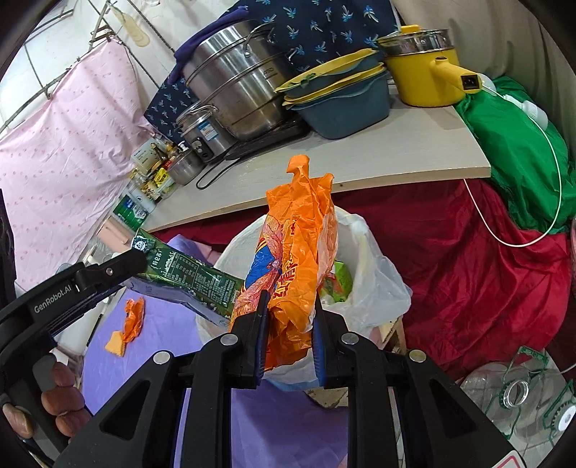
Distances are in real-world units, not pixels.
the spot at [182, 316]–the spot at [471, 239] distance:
64.4 cm.
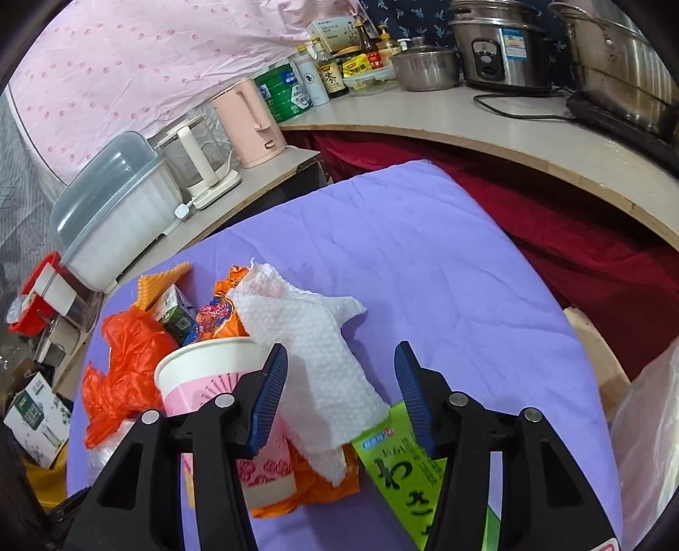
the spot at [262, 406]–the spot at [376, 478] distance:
7.3 cm.
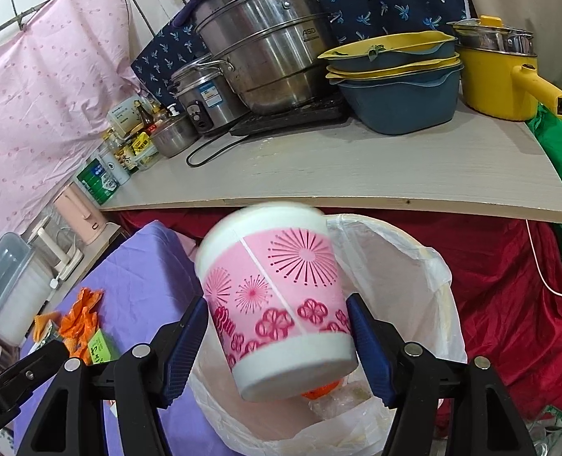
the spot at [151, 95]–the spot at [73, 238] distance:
85.3 cm.
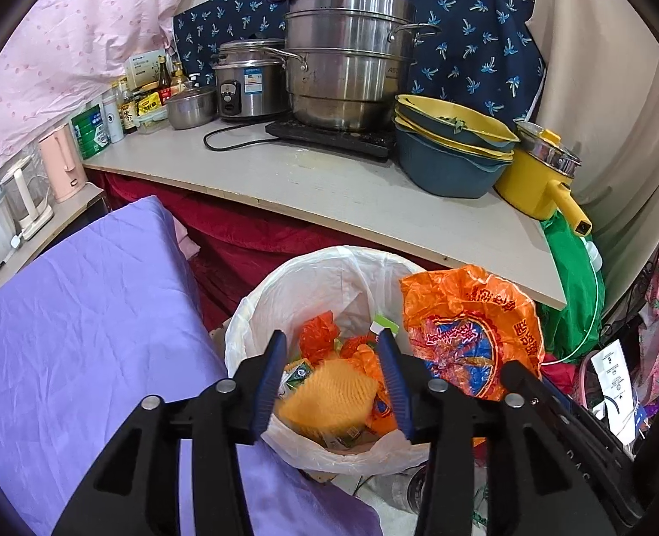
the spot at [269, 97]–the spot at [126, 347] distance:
69.0 cm.
